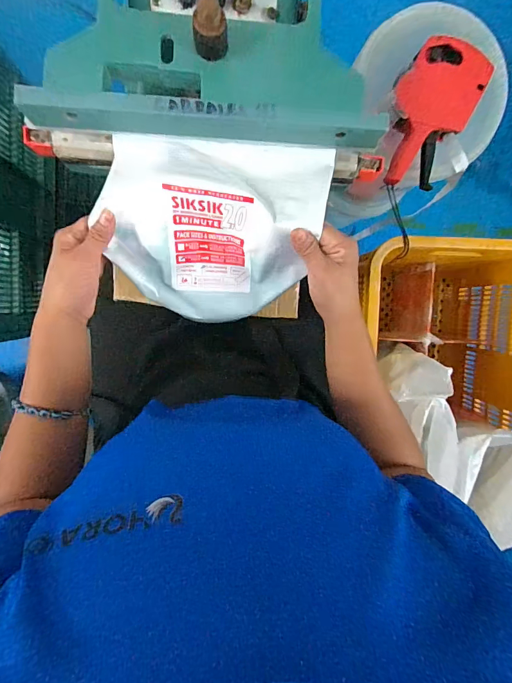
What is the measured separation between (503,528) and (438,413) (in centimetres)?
24.5

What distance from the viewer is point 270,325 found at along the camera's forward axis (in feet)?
1.773

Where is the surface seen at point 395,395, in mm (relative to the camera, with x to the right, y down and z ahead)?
(245, 95, 633)

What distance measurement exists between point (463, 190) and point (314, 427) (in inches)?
56.41

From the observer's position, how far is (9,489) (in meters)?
0.343

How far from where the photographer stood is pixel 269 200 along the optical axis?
372mm

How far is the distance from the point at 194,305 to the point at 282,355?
0.147 metres

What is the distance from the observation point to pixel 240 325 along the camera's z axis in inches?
21.22

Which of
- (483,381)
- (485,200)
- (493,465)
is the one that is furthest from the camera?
(485,200)

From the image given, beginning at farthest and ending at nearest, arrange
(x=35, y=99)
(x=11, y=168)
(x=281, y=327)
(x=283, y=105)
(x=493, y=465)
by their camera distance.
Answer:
(x=493, y=465) → (x=11, y=168) → (x=281, y=327) → (x=283, y=105) → (x=35, y=99)

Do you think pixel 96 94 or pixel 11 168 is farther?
pixel 11 168

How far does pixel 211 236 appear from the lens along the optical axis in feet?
1.331

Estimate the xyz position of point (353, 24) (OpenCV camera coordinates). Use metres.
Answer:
(0.292, -0.948, 1.075)

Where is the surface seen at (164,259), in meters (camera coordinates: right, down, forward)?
(-0.106, -0.095, 0.414)

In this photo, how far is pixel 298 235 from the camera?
1.128 feet

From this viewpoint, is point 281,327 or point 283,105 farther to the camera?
point 281,327

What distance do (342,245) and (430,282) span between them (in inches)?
17.96

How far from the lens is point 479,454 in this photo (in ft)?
1.983

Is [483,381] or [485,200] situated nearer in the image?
[483,381]

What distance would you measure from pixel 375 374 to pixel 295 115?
0.298 metres

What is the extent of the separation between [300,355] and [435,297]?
21.97 inches

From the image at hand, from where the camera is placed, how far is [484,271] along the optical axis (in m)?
0.802

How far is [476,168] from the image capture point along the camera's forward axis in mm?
1320
